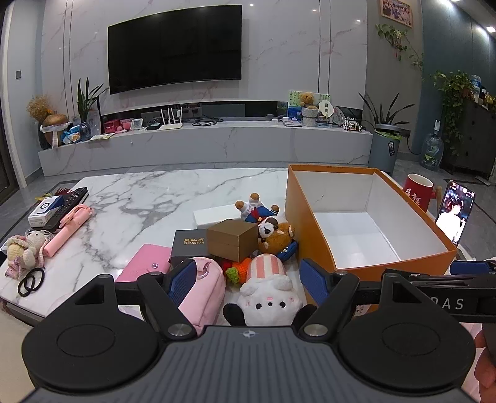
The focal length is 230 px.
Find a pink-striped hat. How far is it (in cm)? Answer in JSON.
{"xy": [266, 266], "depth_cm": 28.9}
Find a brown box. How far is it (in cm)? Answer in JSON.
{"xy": [232, 238], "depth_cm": 32.0}
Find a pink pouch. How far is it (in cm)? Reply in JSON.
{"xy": [204, 288], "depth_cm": 28.7}
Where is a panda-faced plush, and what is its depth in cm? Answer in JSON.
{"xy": [274, 237], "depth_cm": 36.1}
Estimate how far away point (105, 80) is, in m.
1.633
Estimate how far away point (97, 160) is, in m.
1.807
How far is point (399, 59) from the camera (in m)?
1.609
